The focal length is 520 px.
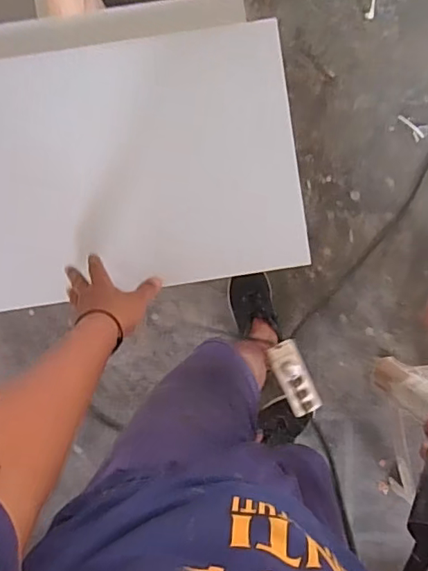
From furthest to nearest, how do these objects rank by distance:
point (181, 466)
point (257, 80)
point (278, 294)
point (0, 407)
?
1. point (278, 294)
2. point (257, 80)
3. point (181, 466)
4. point (0, 407)

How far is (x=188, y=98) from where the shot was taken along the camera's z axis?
2.307ft

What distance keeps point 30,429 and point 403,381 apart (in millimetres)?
919

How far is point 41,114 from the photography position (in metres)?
1.296

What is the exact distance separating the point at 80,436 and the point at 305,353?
578mm

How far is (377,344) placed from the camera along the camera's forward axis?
4.139 feet

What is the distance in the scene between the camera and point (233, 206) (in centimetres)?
71.5

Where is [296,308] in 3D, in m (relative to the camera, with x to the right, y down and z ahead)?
(0.203, 0.055, 1.254)

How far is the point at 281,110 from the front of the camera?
701 mm

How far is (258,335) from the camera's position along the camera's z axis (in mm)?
1160

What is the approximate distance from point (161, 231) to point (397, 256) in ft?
2.510

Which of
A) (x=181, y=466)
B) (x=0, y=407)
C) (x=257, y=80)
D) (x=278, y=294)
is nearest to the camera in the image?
(x=0, y=407)

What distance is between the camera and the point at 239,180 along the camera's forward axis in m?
0.713

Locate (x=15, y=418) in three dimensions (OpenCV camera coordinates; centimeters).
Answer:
(-13.6, 9.2, 36.5)

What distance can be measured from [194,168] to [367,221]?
69.3 centimetres

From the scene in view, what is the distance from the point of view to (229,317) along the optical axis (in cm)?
130.1

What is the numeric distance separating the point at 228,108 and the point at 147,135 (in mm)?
114

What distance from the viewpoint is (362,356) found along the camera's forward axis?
4.163 ft

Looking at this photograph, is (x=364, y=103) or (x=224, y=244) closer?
(x=224, y=244)

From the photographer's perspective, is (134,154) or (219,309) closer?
(134,154)

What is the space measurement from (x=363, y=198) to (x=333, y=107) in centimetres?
23.6

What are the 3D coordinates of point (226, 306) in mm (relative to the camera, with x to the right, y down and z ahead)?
(33, 54, 1302)
